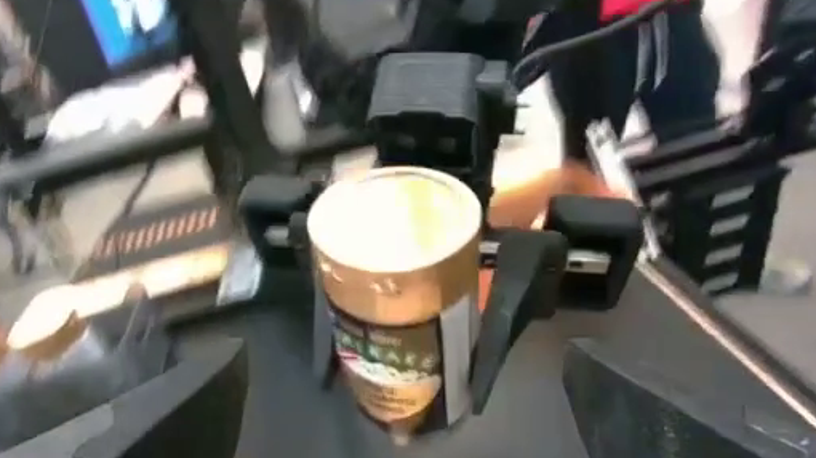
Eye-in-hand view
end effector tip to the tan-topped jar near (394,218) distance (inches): 2.6
